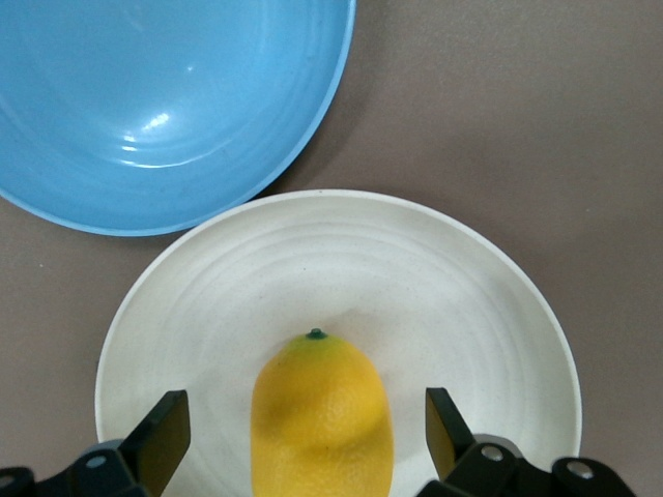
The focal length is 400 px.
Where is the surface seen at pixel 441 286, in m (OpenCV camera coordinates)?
(0.050, 0.017, 0.187)

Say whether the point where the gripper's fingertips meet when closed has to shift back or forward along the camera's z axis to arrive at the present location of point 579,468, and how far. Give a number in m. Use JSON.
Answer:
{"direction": "back", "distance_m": 0.070}

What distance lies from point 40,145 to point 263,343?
13.7cm

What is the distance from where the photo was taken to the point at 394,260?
0.19 meters

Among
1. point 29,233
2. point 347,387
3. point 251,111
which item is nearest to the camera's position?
point 347,387

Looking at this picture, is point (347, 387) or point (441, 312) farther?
point (441, 312)

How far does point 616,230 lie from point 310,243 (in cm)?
14.7

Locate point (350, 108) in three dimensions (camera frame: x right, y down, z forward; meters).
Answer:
(0.008, -0.066, 0.186)

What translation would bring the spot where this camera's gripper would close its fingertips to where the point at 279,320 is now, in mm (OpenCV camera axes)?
(-16, -25, 34)

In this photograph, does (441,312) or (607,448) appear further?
(607,448)

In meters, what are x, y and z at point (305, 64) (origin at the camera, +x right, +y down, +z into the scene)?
(-0.012, -0.079, 0.169)

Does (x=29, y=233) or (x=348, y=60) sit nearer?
(x=348, y=60)

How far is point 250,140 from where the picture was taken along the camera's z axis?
0.584ft

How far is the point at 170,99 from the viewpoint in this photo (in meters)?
0.18

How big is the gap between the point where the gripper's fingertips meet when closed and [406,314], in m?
0.06

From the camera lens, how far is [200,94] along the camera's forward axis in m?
0.18

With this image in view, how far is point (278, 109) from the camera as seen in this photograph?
17.5cm

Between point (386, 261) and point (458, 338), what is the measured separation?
5.1 cm

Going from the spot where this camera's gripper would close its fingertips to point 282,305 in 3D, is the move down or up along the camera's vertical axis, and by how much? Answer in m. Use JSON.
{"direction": "up", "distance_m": 0.033}

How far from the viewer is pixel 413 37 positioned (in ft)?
0.59

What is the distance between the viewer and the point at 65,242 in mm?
206

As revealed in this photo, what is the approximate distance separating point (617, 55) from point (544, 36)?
0.109 ft

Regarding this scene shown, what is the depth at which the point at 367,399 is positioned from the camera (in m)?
0.16

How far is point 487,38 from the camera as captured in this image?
0.580 feet

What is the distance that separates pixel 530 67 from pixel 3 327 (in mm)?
300

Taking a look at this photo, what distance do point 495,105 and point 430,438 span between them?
0.475 ft

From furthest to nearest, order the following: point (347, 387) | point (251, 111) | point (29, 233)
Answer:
point (29, 233)
point (251, 111)
point (347, 387)
